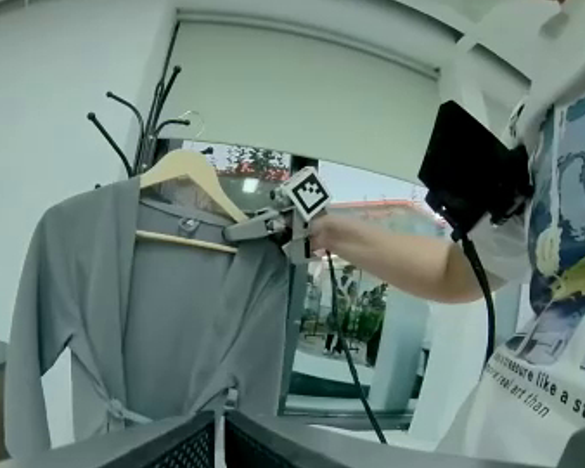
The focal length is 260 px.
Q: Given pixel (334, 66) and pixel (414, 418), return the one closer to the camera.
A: pixel (414, 418)
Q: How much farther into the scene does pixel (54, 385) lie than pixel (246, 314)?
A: roughly 17.1cm
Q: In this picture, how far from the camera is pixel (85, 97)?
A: roughly 87.8cm
